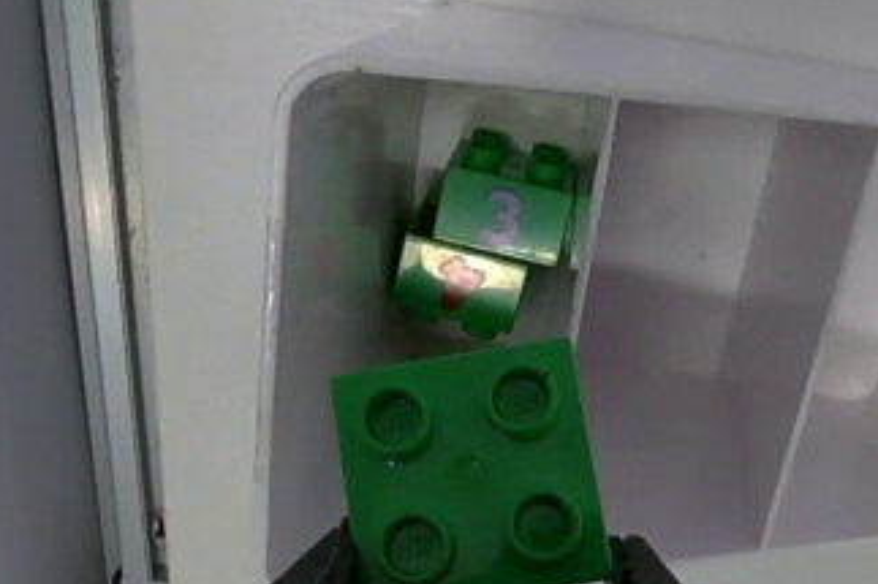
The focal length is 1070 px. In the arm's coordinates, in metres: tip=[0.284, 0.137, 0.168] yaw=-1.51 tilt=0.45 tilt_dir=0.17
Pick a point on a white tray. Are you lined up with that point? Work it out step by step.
White tray: at (754, 99)
Where the gripper would land: (489, 551)
Gap right in the image ≈ 0.038 m
Gap up in the image ≈ 0.054 m
Image right, in the arm's axes = (cos(yaw), sin(yaw)) = (cos(-1.51), sin(-1.51)) = (0.061, -0.998)
Image up, in the arm's axes = (-sin(yaw), cos(yaw)) = (0.998, 0.061)
Move = gap right × image right + gap up × image up = 0.038 × (0.061, -0.998) + 0.054 × (0.998, 0.061) = (0.056, -0.035) m
New position = tip + move = (0.284, 0.137) + (0.056, -0.035) = (0.340, 0.102) m
Distance to move = √(0.056² + (-0.035)²) = 0.066 m
Lined up (within 0.02 m)? 0.066 ≥ 0.02, so no
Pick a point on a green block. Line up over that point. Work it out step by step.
Green block: at (474, 479)
Where the gripper would land: (489, 551)
Gap right in the image ≈ -0.001 m
Gap up in the image ≈ 0.016 m
Image right, in the arm's axes = (cos(yaw), sin(yaw)) = (cos(-1.51), sin(-1.51)) = (0.061, -0.998)
Image up, in the arm's axes = (-sin(yaw), cos(yaw)) = (0.998, 0.061)
Move = gap right × image right + gap up × image up = -0.001 × (0.061, -0.998) + 0.016 × (0.998, 0.061) = (0.016, 0.002) m
New position = tip + move = (0.284, 0.137) + (0.016, 0.002) = (0.300, 0.139) m
Distance to move = √(0.016² + 0.002²) = 0.016 m
Lined up before moving (within 0.02 m)? 0.016 < 0.02, so yes
